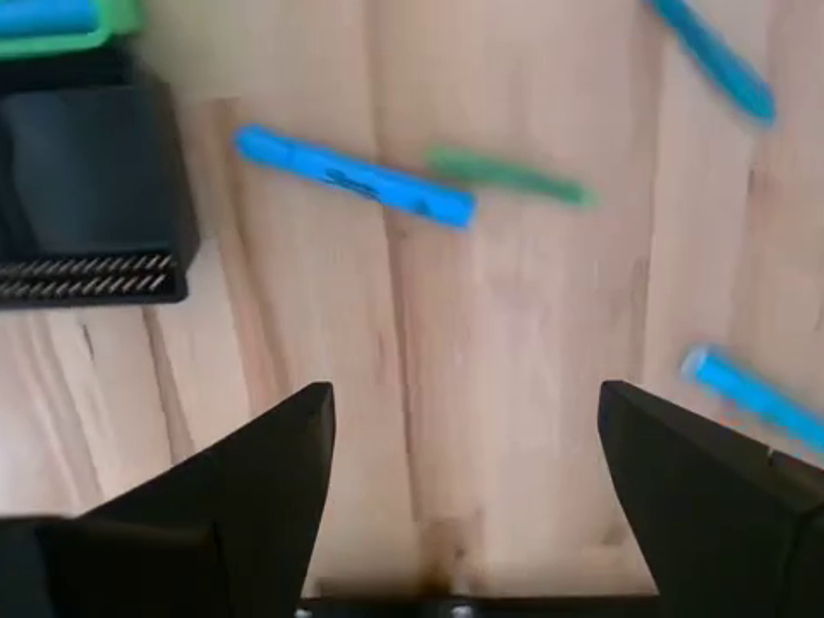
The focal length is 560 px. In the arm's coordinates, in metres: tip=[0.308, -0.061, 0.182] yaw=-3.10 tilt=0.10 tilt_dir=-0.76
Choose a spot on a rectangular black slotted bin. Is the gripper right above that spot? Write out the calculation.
Rectangular black slotted bin: at (31, 196)
Going straight down, the gripper lands at: (467, 249)
Gap right in the picture ≈ -0.234 m
Gap up in the picture ≈ 0.031 m
Picture right, in the arm's axes = (cos(yaw), sin(yaw)) = (cos(-3.10), sin(-3.10)) = (-0.999, -0.042)
Picture up, in the arm's axes = (-sin(yaw), cos(yaw)) = (0.042, -0.999)
Move = gap right × picture right + gap up × picture up = -0.234 × (-0.999, -0.042) + 0.031 × (0.042, -0.999) = (0.235, -0.021) m
New position = tip + move = (0.308, -0.061) + (0.235, -0.021) = (0.543, -0.082) m
Distance to move = √(0.235² + (-0.021)²) = 0.236 m
Lined up (within 0.02 m)? 0.236 ≥ 0.02, so no
